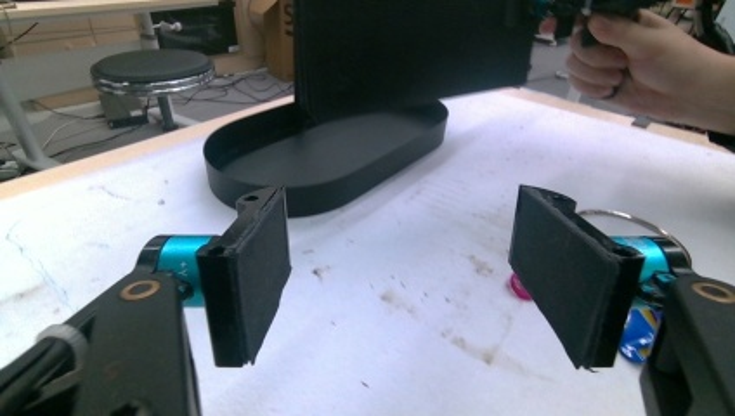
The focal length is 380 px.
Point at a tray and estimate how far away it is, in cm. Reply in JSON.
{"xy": [330, 165], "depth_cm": 38.0}
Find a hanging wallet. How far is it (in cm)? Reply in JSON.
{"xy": [408, 47], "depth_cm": 26.3}
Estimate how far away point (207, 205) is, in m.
0.314
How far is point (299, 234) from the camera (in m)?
0.288
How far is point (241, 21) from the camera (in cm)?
259.9
